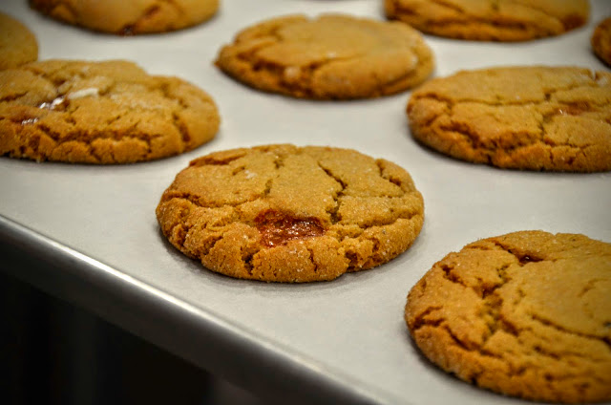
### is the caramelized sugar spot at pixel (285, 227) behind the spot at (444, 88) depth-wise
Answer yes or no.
No

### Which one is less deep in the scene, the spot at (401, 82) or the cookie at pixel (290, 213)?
cookie at pixel (290, 213)

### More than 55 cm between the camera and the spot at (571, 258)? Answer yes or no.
No

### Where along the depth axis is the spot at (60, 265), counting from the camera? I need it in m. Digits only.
0.293

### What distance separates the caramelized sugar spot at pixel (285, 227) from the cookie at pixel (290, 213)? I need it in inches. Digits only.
0.2

